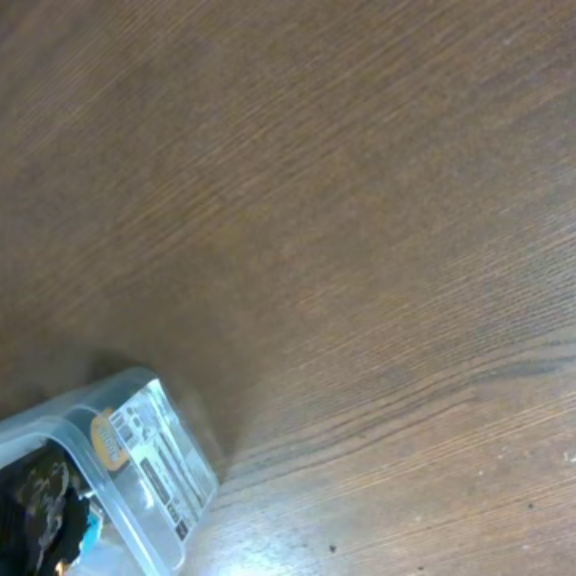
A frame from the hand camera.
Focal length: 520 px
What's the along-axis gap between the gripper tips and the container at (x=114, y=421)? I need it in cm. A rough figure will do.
16 centimetres
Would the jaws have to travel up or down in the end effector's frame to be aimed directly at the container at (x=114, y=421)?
down
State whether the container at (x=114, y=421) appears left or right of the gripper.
left
